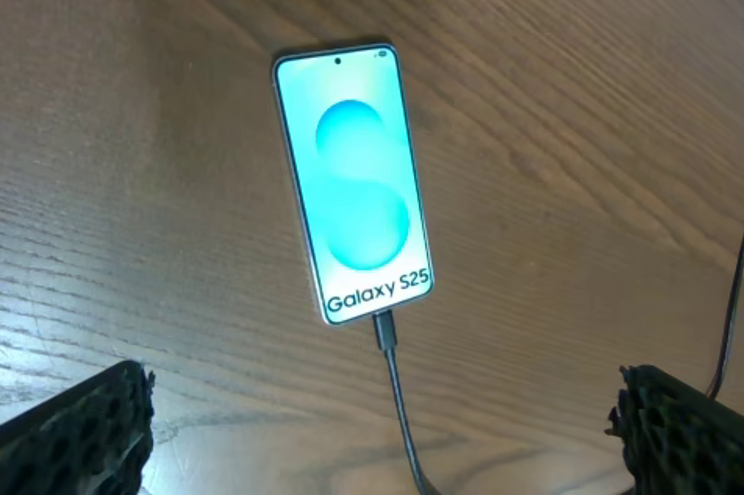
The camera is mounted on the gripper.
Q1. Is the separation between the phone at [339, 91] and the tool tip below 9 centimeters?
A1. No.

